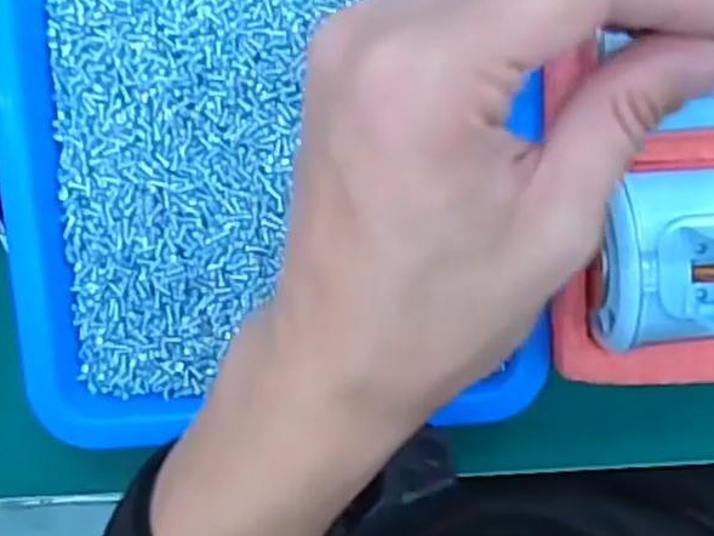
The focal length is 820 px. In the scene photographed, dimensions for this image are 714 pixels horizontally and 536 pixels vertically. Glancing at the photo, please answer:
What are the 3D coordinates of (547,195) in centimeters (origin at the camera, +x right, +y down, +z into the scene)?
(3.7, -1.4, 15.6)

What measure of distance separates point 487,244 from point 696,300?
103mm

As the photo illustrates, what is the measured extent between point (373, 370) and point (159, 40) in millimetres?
155

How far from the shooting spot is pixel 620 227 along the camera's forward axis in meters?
0.229

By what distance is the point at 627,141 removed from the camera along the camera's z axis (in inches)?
6.38

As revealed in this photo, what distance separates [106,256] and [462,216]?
0.170m

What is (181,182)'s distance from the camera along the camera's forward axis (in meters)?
0.278

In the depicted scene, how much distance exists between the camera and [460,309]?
0.157 metres

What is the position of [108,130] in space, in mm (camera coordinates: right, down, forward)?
(-81, -46, 271)

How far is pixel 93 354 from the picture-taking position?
0.289 metres

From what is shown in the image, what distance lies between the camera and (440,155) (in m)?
0.141

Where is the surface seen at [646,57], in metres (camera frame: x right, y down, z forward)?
(0.058, -0.042, 0.160)

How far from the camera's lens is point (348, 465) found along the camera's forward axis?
7.09 inches

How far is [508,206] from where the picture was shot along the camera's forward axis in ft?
0.499

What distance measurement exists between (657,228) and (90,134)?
180 mm

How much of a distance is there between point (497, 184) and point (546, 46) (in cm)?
2.6

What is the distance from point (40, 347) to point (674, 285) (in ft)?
0.653

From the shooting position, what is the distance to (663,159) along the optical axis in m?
0.245
